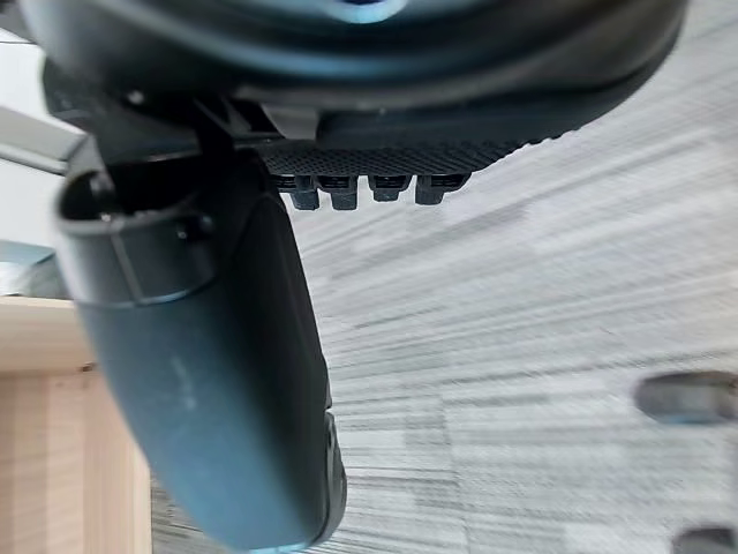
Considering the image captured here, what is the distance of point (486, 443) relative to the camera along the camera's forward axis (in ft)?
1.965

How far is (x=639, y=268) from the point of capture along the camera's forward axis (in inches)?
19.92

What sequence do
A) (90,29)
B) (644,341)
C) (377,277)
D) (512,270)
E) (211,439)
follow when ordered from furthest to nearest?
1. (377,277)
2. (512,270)
3. (644,341)
4. (211,439)
5. (90,29)

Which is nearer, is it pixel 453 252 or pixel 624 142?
pixel 624 142

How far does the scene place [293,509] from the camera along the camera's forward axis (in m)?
0.075

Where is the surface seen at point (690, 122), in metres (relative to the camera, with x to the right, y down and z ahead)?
(0.451, -0.225, 0.492)

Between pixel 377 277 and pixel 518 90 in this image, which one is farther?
pixel 377 277

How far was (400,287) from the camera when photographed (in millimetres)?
741

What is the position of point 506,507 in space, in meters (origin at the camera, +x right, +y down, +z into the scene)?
(0.214, 0.371, 0.567)

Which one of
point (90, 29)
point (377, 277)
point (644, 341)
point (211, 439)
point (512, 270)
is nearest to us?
point (90, 29)

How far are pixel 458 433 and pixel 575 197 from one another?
0.452 metres

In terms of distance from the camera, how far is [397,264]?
75.5cm

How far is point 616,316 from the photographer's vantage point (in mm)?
514

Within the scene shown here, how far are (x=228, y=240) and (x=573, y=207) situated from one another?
62.9cm

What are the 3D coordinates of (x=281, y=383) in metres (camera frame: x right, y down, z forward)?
(-0.018, 0.020, 0.066)

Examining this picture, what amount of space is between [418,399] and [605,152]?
53.7cm

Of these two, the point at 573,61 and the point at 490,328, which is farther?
the point at 490,328

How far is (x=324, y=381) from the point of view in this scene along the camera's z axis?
8.6cm

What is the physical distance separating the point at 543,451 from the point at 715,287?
1.089 ft

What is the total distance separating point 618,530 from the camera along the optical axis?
0.479m

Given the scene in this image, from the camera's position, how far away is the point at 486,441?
1.967 ft
